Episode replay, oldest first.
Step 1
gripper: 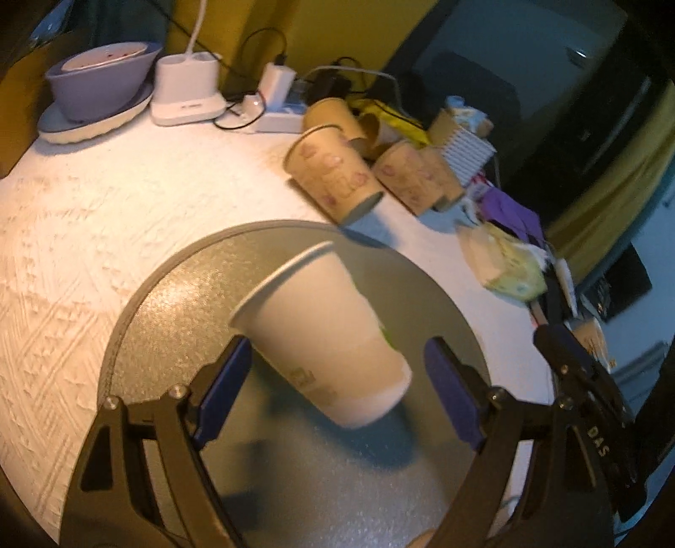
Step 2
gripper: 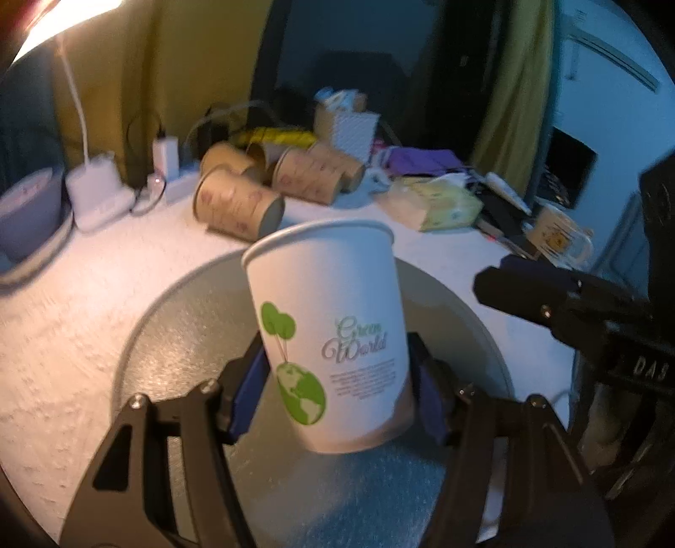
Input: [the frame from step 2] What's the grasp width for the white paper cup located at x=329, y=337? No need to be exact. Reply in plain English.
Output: My estimate is 0.05m.
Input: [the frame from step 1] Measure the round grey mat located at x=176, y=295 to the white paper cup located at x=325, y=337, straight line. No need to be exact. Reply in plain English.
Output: About 0.10m.
